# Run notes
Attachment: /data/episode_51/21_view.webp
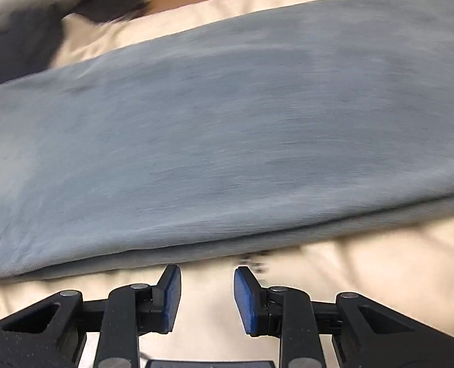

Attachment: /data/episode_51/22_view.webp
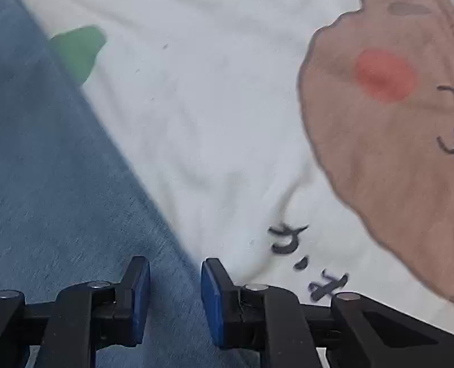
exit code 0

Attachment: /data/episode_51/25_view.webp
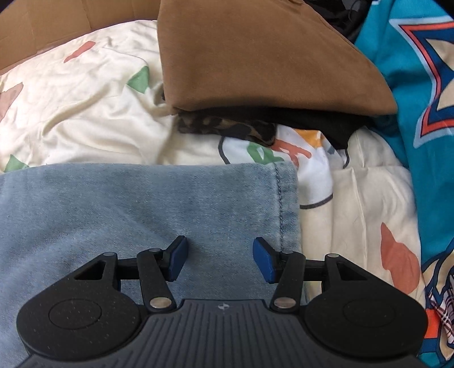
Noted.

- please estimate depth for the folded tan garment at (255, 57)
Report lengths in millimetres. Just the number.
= 159
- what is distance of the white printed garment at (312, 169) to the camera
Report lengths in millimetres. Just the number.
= 184
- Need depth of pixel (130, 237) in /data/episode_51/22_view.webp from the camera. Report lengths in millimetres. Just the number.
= 172
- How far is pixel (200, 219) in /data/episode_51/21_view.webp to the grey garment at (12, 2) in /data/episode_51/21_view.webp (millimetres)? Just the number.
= 509
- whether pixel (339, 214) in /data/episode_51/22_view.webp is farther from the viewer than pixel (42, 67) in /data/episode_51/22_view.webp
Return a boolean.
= False
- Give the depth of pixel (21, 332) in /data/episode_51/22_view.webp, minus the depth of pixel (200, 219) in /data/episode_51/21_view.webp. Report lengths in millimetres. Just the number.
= -115
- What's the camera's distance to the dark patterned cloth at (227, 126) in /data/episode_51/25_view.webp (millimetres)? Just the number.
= 178
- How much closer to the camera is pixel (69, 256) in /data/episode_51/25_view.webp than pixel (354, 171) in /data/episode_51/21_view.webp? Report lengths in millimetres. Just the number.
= 55
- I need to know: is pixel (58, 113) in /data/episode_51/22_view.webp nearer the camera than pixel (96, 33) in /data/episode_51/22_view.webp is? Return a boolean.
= True
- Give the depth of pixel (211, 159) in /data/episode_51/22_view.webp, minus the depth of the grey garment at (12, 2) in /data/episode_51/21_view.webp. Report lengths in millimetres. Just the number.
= -182
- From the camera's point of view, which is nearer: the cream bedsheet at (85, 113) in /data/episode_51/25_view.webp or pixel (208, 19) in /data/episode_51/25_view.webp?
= pixel (208, 19) in /data/episode_51/25_view.webp
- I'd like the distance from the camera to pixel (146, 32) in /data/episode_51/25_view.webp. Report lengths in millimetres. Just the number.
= 284
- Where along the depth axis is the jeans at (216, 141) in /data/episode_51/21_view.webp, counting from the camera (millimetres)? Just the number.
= 229
